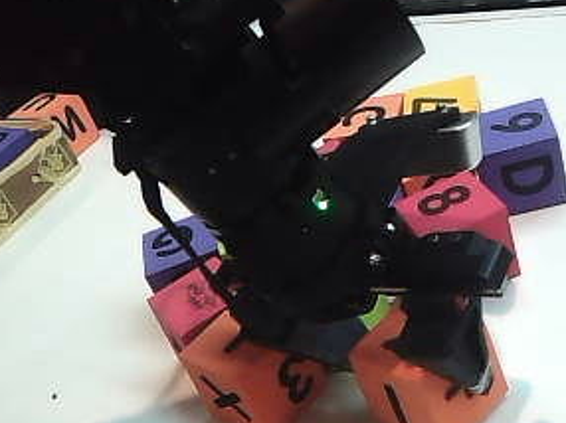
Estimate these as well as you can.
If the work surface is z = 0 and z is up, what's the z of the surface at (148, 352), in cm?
Measured up from the work surface, the surface at (148, 352) is at 0.0 cm.
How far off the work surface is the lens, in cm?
The camera is 34.8 cm above the work surface.
